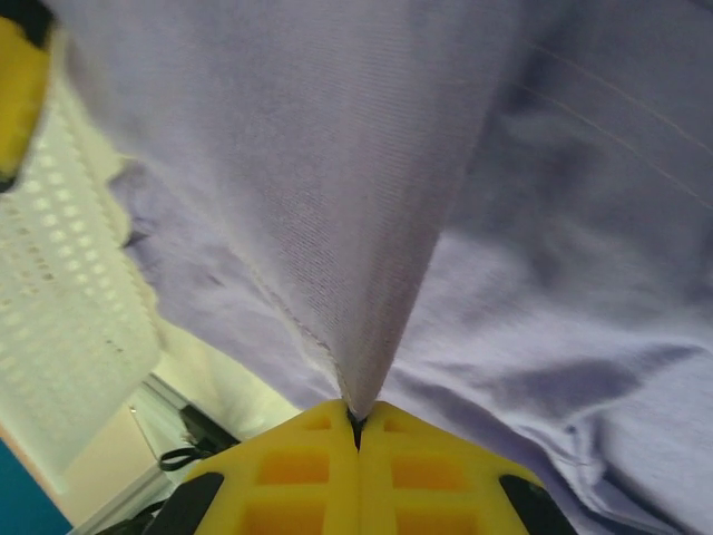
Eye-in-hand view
The camera is separated from pixel (633,146) by 8.4 cm.
The camera depth at pixel (450,220) is 12.0 cm.
Between pixel (176,130) and pixel (123,344), the one lying at greater depth is pixel (123,344).
Pixel (50,359) lies at roughly 26.9 cm from the camera.
Pixel (636,155) is at a depth of 8.4 cm.
In this image, the depth of pixel (240,388) is roughly 28.9 cm.
